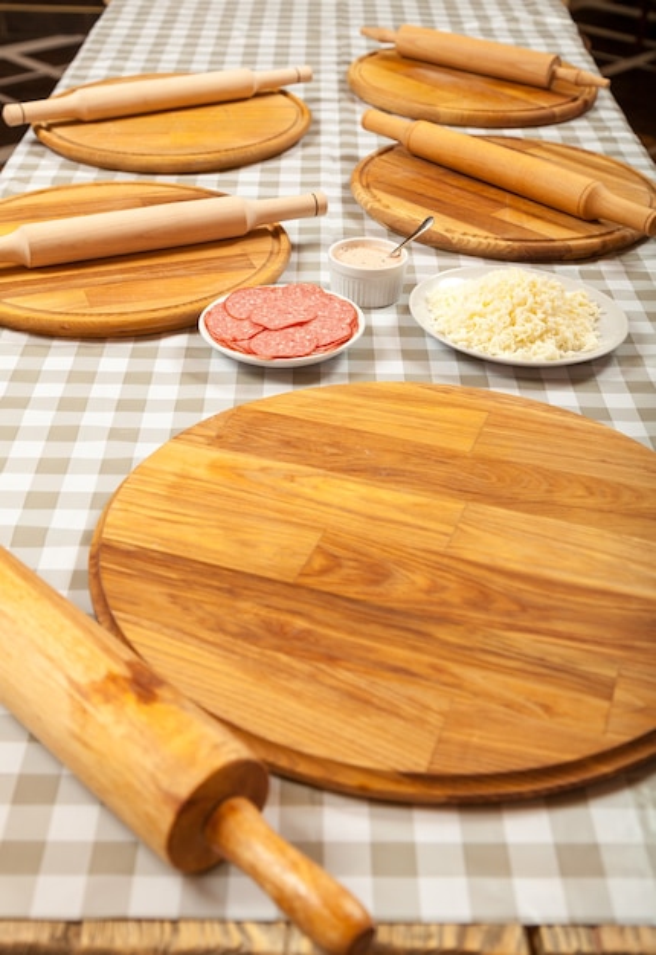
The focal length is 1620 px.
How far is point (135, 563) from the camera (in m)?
1.478
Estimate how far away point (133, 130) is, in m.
2.302
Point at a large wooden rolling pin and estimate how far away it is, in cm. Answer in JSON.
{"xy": [482, 57], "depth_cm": 250.0}
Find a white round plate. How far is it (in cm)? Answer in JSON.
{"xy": [475, 272], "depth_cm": 194.7}
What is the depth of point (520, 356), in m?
1.772
